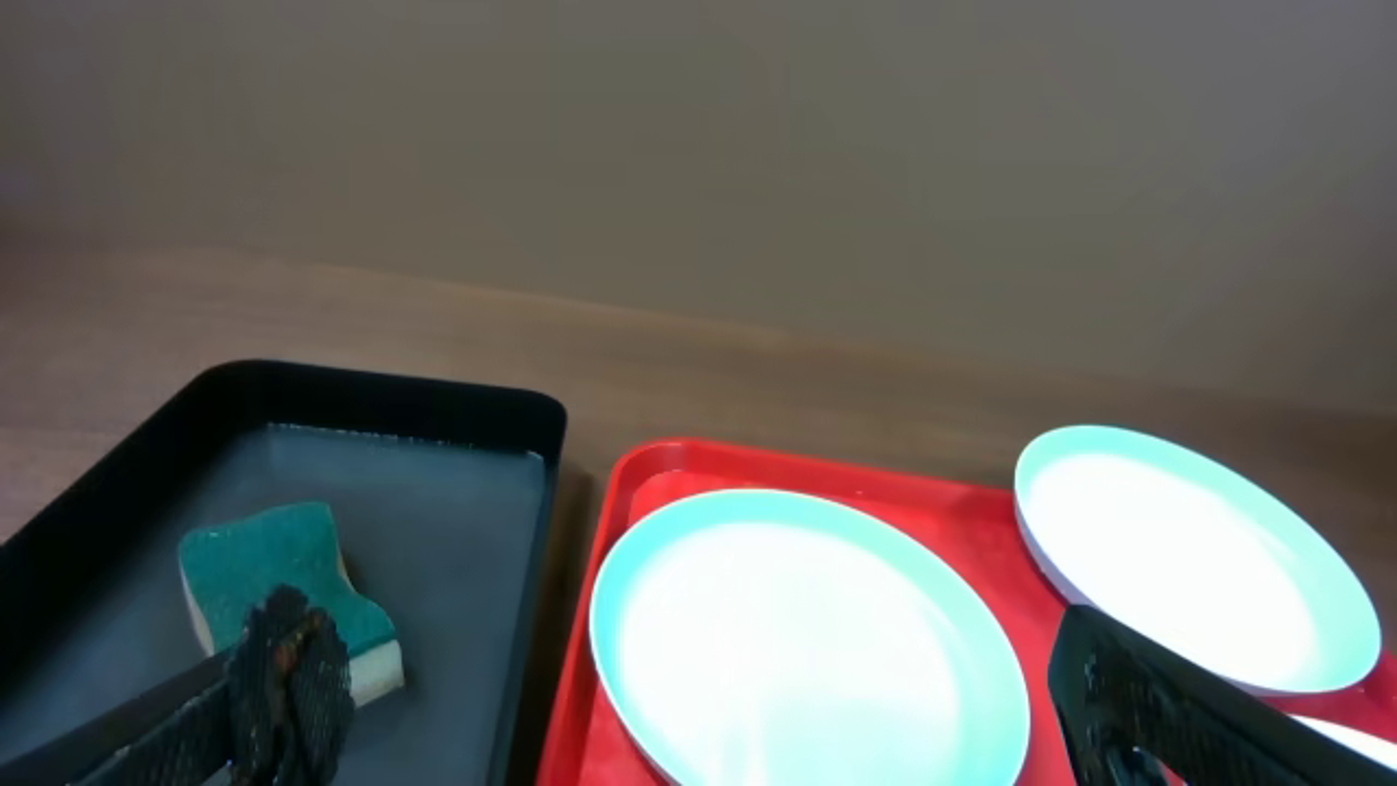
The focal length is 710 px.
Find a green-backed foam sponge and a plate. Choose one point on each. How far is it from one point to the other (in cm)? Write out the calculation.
Green-backed foam sponge: at (258, 553), depth ≈ 27.2 cm
Plate: at (808, 664), depth ≈ 30.6 cm
Difference across the image ≈ 22.5 cm
Depth difference = 30.6 - 27.2 = 3.4 cm
Total distance = √(difference across the image² + depth difference²) = √(22.5² + 3.4²) = 22.8 cm
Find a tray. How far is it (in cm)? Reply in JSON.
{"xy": [424, 455], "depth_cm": 38.6}
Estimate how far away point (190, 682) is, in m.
0.072
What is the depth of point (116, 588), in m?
0.282
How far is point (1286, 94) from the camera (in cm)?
54.9
